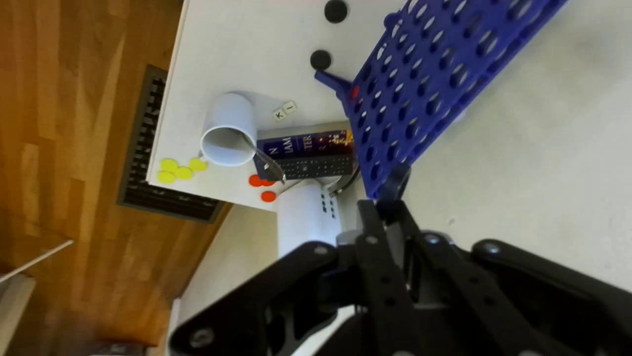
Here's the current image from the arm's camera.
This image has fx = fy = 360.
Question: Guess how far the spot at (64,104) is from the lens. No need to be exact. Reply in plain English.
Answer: From the look of it, the spot at (64,104) is 1.3 m from the camera.

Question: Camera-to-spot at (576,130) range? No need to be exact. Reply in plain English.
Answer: The distance between the lens and the spot at (576,130) is 0.4 m.

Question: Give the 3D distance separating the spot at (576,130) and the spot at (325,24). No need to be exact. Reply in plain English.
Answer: A straight line from the spot at (576,130) to the spot at (325,24) would be 0.3 m long.

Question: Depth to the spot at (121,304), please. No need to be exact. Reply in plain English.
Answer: The depth of the spot at (121,304) is 2.4 m.

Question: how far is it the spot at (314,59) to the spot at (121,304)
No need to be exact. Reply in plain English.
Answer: The vector from the spot at (314,59) to the spot at (121,304) has a length of 2.5 m.

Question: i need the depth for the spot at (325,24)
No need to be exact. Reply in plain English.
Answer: The range from the camera to the spot at (325,24) is 0.5 m.

